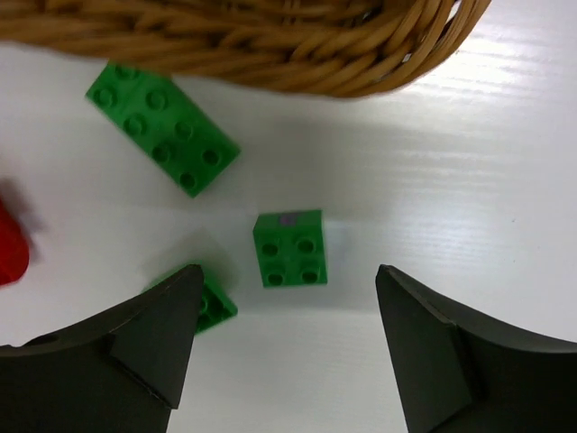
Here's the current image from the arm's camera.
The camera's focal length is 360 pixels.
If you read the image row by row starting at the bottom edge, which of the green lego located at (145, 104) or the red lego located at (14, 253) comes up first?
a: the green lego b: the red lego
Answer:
b
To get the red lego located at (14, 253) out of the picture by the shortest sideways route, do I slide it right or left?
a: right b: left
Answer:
b
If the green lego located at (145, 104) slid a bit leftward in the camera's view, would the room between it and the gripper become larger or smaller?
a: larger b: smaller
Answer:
a
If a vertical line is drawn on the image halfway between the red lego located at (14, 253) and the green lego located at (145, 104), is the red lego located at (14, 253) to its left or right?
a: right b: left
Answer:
b
